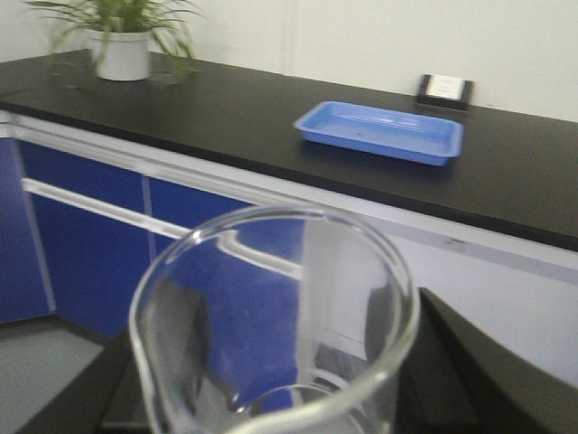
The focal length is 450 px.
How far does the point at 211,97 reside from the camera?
47.34 inches

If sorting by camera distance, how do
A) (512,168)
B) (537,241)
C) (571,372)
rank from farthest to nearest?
(512,168), (571,372), (537,241)

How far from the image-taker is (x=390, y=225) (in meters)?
0.78

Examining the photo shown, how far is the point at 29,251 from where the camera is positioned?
123.9cm

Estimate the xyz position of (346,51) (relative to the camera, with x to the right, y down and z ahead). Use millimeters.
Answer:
(182, -477, 1417)

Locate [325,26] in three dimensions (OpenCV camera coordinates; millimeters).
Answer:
(116, -554, 1412)

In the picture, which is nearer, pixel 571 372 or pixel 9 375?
pixel 571 372

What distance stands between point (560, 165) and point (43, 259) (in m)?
1.31

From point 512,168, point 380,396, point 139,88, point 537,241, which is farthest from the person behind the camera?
point 139,88

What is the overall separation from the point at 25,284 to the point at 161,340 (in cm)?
140.1

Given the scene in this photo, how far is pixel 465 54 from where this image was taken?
1.29 meters

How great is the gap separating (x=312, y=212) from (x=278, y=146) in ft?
2.61

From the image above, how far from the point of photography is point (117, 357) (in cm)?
8.9

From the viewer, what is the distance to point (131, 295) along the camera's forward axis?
117.2cm

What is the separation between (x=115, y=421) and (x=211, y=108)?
1.07 meters

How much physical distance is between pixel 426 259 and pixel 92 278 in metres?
0.88

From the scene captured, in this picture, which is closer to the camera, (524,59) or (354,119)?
(354,119)

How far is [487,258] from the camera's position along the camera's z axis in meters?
0.74

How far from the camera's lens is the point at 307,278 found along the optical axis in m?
0.12

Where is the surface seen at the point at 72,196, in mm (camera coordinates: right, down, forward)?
(-529, -15, 1102)

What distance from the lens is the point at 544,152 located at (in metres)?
0.98

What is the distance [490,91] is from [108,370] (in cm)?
140.6

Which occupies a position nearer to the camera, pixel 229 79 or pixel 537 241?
pixel 537 241
